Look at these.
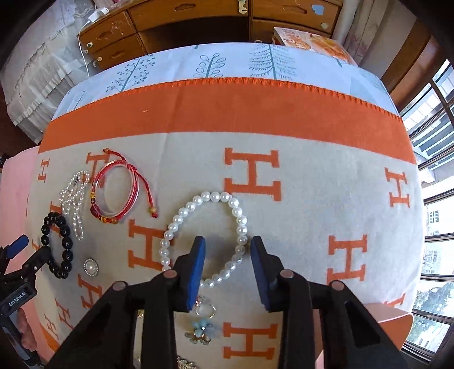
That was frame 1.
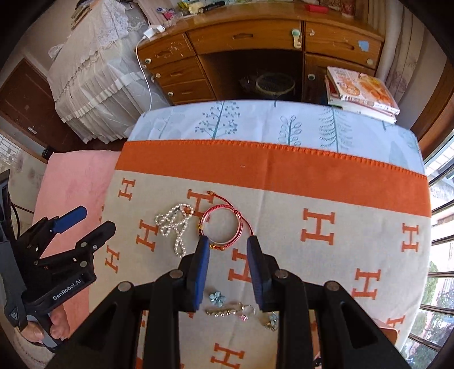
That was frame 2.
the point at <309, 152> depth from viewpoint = 9.2 inches
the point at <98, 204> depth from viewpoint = 20.6 inches
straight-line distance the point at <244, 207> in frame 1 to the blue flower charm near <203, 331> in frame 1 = 4.4 inches
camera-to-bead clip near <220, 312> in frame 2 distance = 7.8 inches
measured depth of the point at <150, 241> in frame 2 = 10.3 inches
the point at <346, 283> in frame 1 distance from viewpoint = 4.4 inches
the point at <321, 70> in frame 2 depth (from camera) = 20.6 inches
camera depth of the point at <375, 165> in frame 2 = 7.7 inches
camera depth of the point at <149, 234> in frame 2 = 10.5 inches
